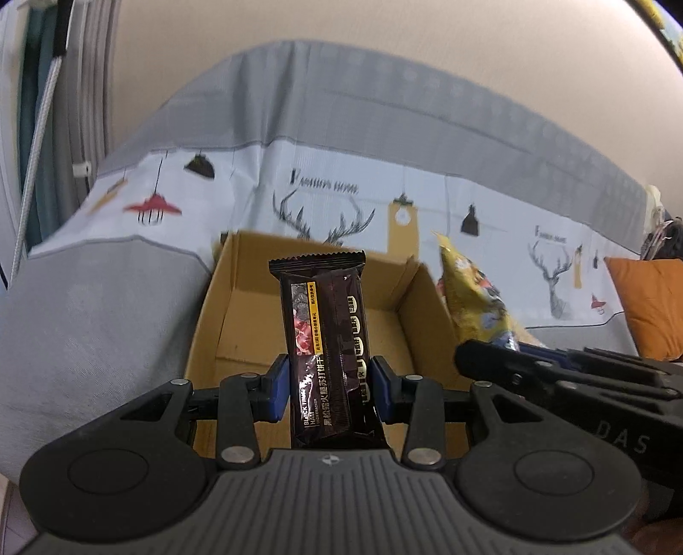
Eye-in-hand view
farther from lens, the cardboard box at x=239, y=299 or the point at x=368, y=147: point at x=368, y=147
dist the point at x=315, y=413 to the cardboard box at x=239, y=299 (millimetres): 354
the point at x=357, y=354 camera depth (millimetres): 140
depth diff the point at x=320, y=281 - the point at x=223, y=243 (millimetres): -262
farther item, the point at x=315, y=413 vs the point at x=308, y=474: point at x=315, y=413
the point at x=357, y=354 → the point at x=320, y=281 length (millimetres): 41
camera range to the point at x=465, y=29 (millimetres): 603
